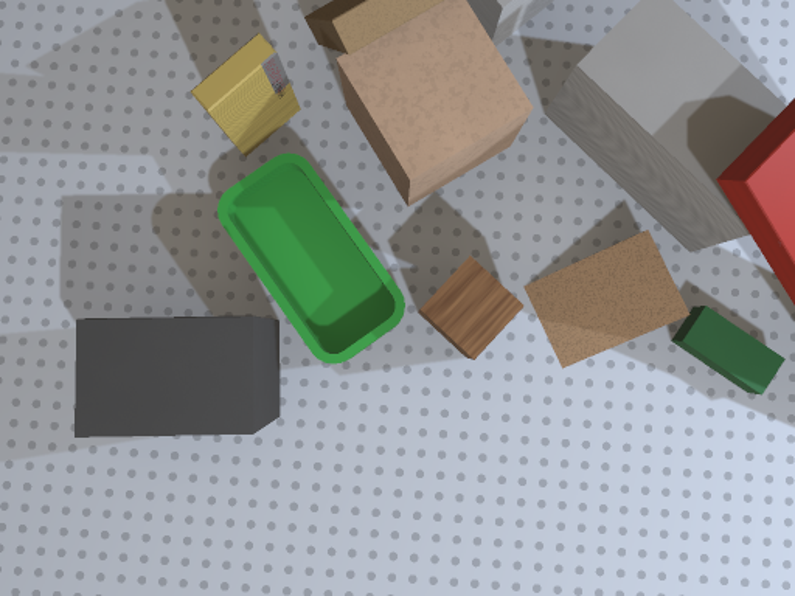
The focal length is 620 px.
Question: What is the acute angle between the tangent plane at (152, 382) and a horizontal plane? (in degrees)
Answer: 0

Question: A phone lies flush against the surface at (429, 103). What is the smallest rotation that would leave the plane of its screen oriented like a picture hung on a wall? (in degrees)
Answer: 90

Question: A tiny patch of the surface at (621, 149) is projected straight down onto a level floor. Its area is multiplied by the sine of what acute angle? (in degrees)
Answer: 0

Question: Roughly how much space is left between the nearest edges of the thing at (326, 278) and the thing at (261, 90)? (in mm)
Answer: 14

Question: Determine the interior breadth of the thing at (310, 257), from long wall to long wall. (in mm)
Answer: 42

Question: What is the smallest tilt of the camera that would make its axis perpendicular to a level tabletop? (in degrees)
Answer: 4

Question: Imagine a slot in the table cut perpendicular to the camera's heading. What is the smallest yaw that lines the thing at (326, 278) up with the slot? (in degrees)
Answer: 54

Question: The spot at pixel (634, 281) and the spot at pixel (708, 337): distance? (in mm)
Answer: 44

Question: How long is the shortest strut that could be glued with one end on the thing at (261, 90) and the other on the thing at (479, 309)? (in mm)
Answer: 114

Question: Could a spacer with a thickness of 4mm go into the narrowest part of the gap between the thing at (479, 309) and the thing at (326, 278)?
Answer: yes

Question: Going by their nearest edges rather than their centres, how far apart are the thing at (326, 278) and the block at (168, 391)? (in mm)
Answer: 6

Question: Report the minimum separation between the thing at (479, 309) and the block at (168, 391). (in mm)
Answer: 69

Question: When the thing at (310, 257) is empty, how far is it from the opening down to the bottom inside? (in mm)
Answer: 13

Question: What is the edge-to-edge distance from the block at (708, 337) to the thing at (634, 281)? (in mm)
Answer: 5

